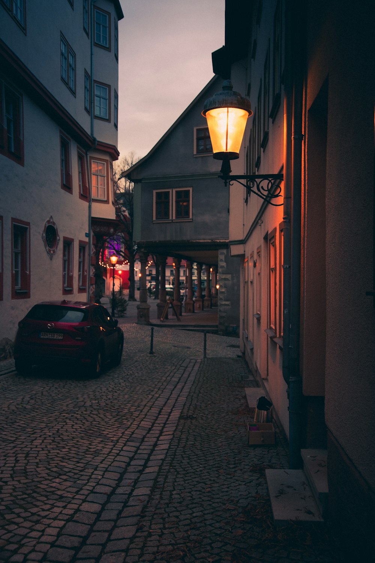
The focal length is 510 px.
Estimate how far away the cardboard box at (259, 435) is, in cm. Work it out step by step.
Opposite edges: (247, 434), (275, 434)
True size ≈ 31.7 cm
Size in the image = 275 - 247 = 28 px
Depth = focal length * true size / size in the image = 510 * 31.7 / 28 = 577.4 cm
